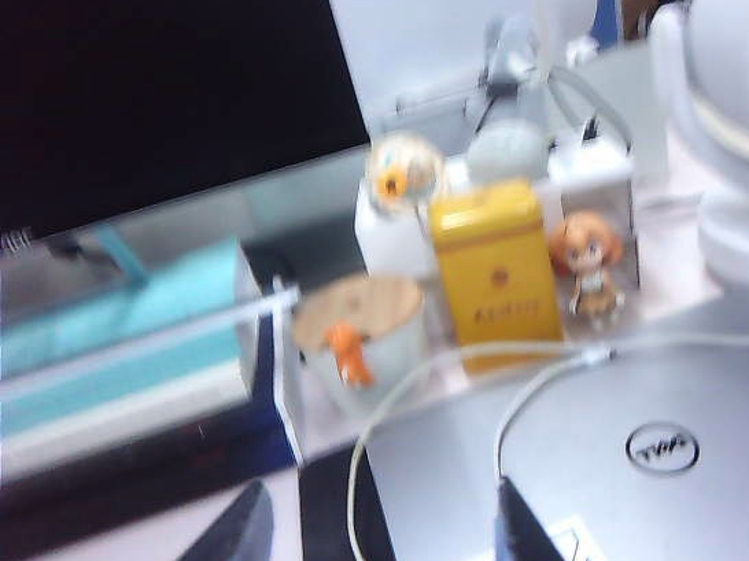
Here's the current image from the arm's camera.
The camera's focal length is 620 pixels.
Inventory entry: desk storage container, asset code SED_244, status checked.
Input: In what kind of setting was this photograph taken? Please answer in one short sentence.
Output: The photograph shows a cluttered desk or tabletop.
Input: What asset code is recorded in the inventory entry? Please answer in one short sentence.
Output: The recorded asset code is SED_244.
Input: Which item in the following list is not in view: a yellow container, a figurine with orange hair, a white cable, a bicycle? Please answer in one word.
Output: Bicycle
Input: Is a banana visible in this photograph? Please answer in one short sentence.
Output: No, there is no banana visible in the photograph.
Input: Given the gripper's current pointing direction, how far ahead of the fingertips is the laptop near (645, 449)?
Output: 0.191 meters along the approach axis.
Input: is the laptop near (645, 449) on the gripper's right side
Output: yes
